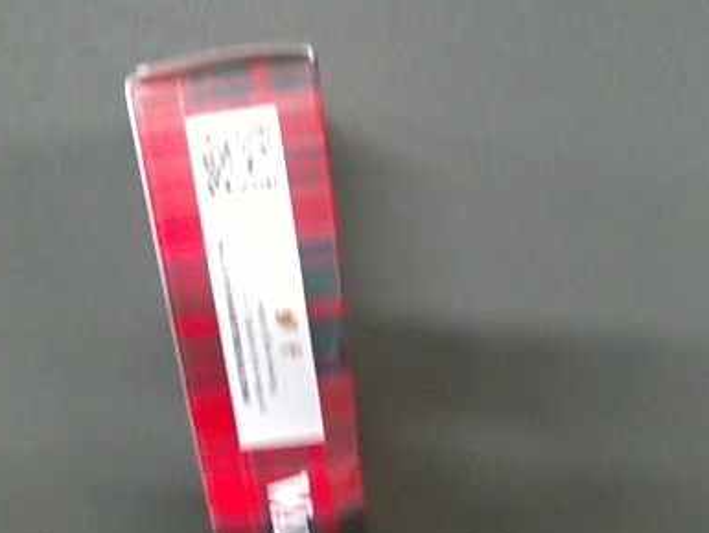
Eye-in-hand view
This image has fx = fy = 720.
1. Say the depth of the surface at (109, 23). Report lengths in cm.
24.3cm
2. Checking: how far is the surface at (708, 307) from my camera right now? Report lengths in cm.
26.8cm
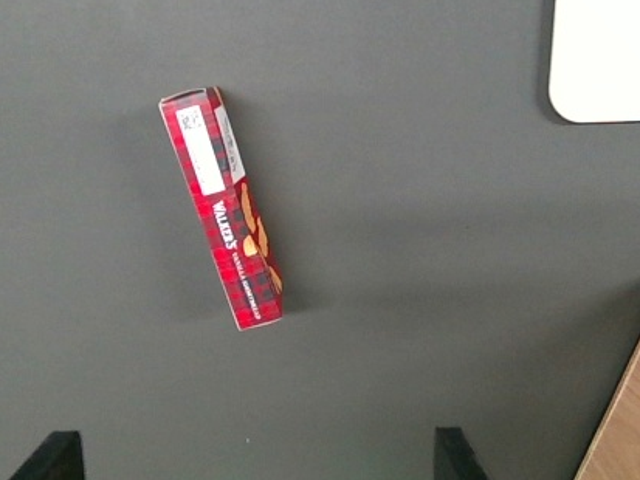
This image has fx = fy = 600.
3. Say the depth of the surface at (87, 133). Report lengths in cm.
59.0cm
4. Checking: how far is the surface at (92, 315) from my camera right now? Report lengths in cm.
64.8cm
